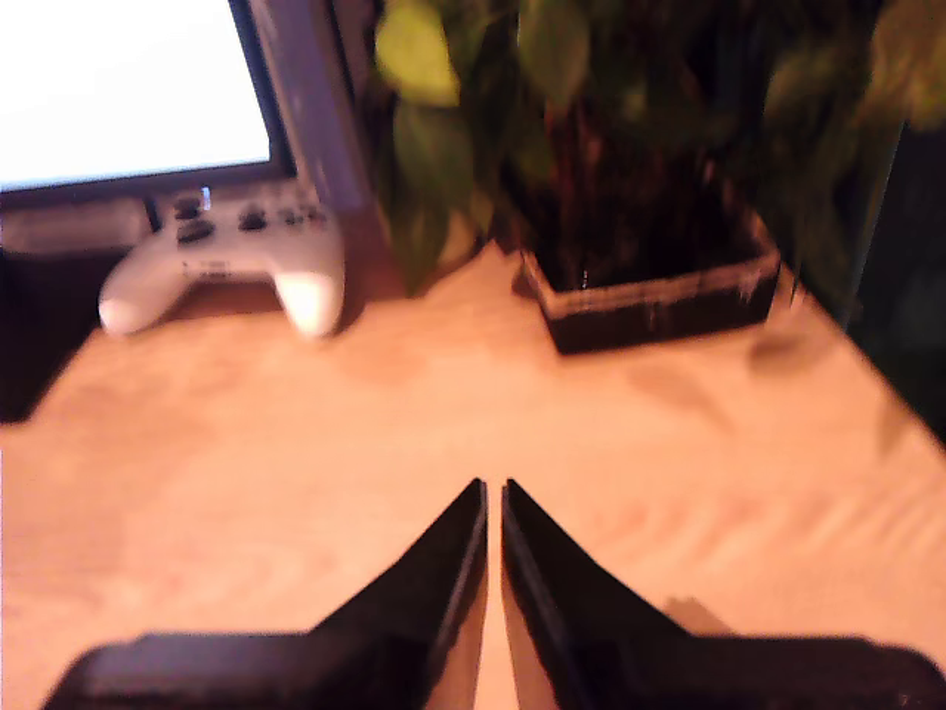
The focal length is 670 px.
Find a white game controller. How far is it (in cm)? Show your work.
Pixel: (277, 237)
Edge pixels: (122, 261), (344, 264)
Size in the image = √((344 - 122)² + (264 - 261)²) = 222 px
Real size ≈ 14.7 cm
Distance = focal length · real size / size in the image = 670 · 14.7 / 222 = 44.4 cm
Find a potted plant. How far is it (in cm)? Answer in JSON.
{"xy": [623, 124], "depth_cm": 33.9}
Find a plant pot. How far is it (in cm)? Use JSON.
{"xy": [725, 296], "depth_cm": 34.5}
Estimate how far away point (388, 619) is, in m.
0.081
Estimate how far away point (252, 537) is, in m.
0.299
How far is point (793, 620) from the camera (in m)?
0.239
